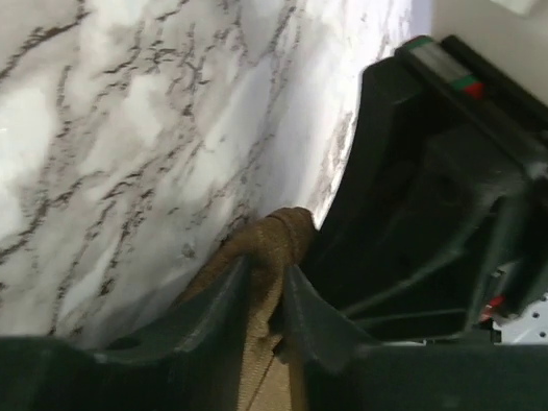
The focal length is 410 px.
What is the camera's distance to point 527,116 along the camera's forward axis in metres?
0.11

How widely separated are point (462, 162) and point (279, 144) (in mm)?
98

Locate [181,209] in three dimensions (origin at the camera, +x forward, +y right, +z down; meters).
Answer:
(0.124, -0.028, 0.001)

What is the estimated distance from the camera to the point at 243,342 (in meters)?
0.15

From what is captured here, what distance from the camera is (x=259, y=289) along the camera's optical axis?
15.4 cm

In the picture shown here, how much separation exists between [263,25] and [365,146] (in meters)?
0.06

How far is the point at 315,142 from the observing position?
0.23 m

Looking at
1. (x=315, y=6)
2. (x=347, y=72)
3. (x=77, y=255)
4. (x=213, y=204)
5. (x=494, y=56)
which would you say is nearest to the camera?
(x=77, y=255)

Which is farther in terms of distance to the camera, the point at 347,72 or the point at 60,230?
the point at 347,72

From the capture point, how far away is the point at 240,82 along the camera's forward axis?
0.481ft

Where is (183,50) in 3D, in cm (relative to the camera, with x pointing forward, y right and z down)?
(11.5, -2.5, -4.3)

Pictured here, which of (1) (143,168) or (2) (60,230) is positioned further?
(1) (143,168)

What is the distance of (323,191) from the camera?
0.26m

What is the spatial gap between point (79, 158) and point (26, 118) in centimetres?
1.4

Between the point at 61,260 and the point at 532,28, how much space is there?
120 millimetres

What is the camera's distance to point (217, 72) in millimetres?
132

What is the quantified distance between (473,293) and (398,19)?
1.229 ft

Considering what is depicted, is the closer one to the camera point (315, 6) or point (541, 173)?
point (541, 173)

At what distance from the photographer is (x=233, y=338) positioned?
127 millimetres

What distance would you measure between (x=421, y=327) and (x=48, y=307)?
0.452ft

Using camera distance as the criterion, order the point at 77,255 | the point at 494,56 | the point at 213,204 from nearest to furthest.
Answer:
the point at 77,255
the point at 494,56
the point at 213,204

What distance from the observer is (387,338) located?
0.17m

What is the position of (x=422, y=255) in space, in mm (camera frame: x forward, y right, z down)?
(121, 44, 15)
